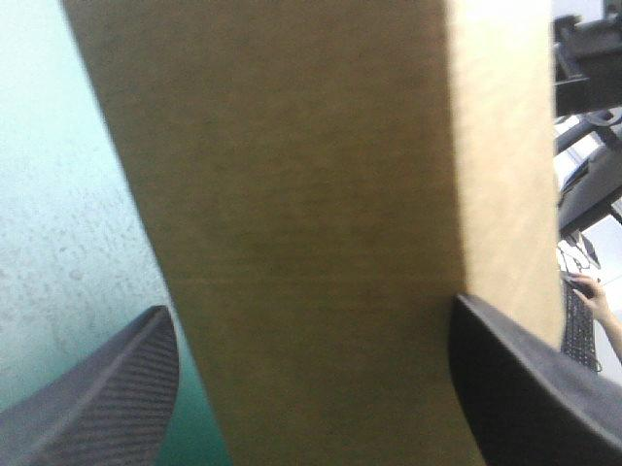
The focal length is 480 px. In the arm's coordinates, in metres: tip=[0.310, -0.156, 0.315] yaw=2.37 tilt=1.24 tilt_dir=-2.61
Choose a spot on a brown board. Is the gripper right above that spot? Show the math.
Brown board: pixel (311, 193)
Where the gripper would land: below the picture
Offset right in the picture ≈ -0.015 m
Offset up in the picture ≈ 0.024 m
Picture right, in the arm's axes = (cos(yaw), sin(yaw)) = (cos(2.37), sin(2.37)) = (-0.717, 0.697)
Picture up, in the arm's axes = (-sin(yaw), cos(yaw)) = (-0.697, -0.717)
Move = offset right × picture right + offset up × picture up = -0.015 × (-0.717, 0.697) + 0.024 × (-0.697, -0.717) = (-0.006, -0.028) m
Target = tip + move = (0.310, -0.156) + (-0.006, -0.028) = (0.304, -0.184) m
Distance to move = √((-0.006)² + (-0.028)²) = 0.029 m
Lined up (within 0.02 m)? 0.029 ≥ 0.02, so no
